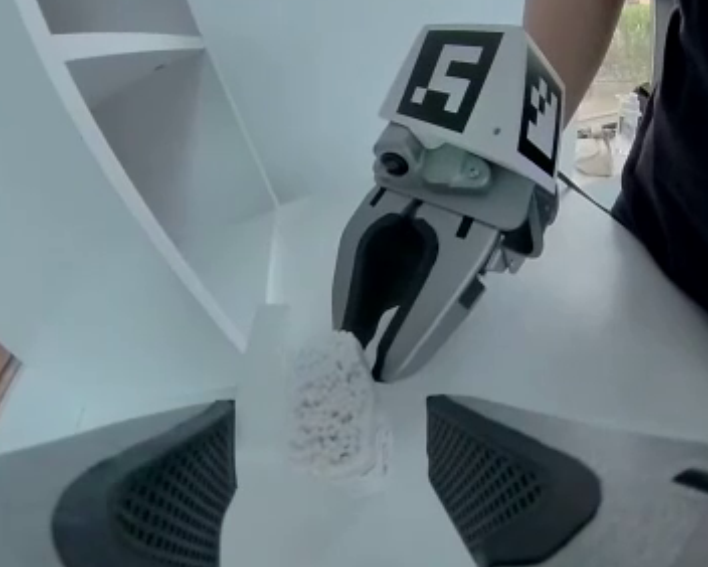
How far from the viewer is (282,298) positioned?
11.82 inches

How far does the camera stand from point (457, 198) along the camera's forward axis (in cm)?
15.6

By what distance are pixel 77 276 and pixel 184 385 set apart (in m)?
0.13

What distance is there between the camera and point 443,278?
0.15 m

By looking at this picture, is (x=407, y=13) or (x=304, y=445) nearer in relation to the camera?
(x=304, y=445)

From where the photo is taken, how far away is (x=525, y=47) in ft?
0.33

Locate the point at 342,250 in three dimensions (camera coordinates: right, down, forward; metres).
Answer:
(-0.007, -0.023, 0.206)

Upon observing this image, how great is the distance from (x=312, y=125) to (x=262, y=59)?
4.62 inches

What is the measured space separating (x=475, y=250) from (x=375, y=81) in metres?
0.36

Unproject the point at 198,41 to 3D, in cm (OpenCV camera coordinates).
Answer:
(-17.2, -26.7, 25.0)

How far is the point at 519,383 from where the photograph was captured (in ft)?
0.63

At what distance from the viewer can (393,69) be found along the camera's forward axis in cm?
36.9

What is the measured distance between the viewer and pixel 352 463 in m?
0.12

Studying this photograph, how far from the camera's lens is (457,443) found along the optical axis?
0.08 metres

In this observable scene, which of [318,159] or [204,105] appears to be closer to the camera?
[204,105]

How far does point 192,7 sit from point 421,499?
0.50 meters

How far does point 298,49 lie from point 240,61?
0.264 ft

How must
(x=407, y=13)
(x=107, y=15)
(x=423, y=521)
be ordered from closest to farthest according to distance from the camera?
1. (x=423, y=521)
2. (x=107, y=15)
3. (x=407, y=13)

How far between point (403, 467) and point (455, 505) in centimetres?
11.1

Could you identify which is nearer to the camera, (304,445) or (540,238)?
(304,445)

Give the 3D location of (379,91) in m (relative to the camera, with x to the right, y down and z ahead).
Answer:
(0.039, -0.276, 0.386)

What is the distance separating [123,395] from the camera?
234 millimetres

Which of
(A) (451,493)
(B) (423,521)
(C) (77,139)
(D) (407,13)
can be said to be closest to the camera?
(A) (451,493)
